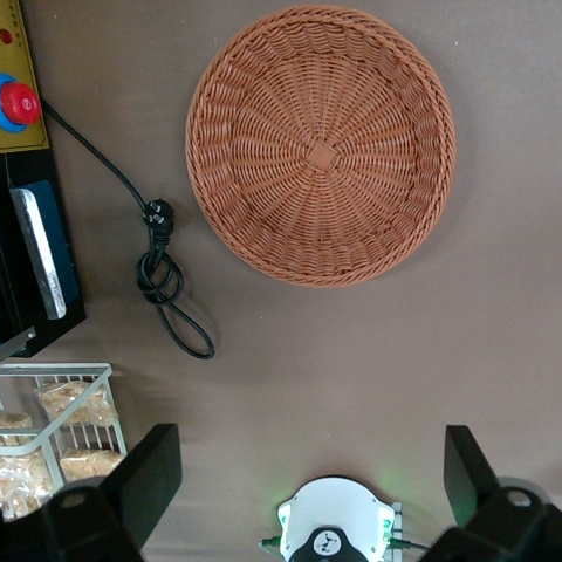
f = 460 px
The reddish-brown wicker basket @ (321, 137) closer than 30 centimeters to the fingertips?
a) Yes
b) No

b

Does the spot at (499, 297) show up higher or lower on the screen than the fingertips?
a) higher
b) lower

a

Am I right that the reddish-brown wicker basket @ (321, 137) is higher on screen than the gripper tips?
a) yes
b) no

a

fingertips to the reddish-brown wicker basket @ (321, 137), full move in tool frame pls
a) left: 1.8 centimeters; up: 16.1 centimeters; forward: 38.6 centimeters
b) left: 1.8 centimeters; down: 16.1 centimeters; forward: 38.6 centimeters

a

